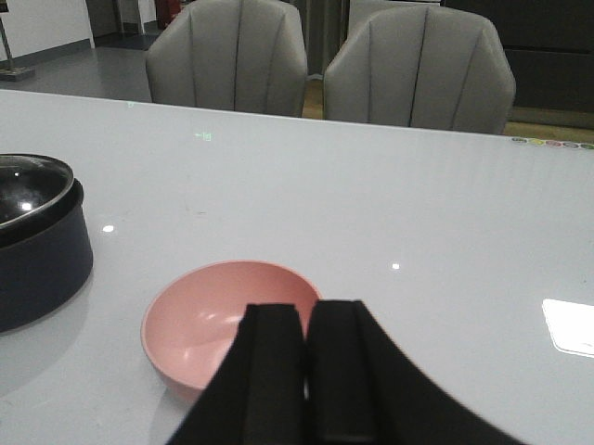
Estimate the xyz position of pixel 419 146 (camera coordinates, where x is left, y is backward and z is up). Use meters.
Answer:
(-0.201, -0.770, 0.112)

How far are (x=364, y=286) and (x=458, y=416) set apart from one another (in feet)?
1.277

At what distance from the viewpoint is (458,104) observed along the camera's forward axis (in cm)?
110.2

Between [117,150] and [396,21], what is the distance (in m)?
0.740

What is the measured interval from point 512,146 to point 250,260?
562 mm

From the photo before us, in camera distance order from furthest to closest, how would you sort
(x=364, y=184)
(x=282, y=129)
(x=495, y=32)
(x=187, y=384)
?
(x=495, y=32)
(x=282, y=129)
(x=364, y=184)
(x=187, y=384)

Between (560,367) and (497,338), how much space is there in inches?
1.97

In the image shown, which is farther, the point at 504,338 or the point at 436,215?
the point at 436,215

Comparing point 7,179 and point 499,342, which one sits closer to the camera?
point 499,342

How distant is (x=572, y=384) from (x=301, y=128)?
2.039 ft

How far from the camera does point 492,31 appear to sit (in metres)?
1.041

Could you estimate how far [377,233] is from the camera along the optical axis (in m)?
0.540

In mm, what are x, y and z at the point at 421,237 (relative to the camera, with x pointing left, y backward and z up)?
(-141, -531, -29)

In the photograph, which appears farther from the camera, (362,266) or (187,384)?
(362,266)

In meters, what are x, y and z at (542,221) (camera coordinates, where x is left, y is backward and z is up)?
(-0.297, -0.564, -0.010)

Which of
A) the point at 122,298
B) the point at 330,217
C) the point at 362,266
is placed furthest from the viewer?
the point at 330,217

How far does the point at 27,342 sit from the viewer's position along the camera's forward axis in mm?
392

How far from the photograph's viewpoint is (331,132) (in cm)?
84.3

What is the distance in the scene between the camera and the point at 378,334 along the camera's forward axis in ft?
0.319

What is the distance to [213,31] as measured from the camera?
4.015 ft

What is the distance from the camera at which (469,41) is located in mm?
1069

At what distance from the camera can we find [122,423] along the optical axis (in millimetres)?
325

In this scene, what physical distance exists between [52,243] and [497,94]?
95.0 cm
